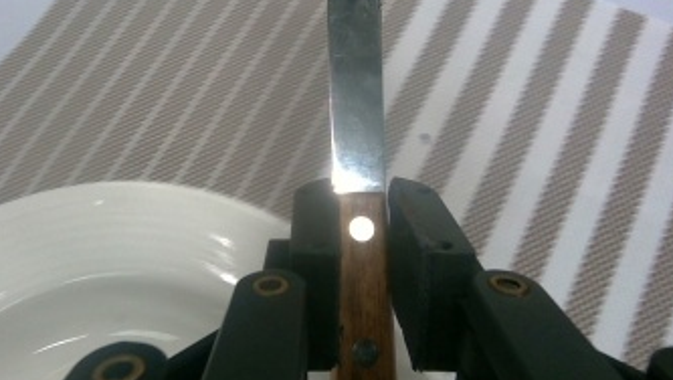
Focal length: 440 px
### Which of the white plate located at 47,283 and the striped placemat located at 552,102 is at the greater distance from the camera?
The striped placemat

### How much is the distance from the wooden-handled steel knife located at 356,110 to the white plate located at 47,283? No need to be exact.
11 cm

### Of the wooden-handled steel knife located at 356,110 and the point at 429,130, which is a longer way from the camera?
The point at 429,130

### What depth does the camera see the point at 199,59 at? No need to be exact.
19 cm

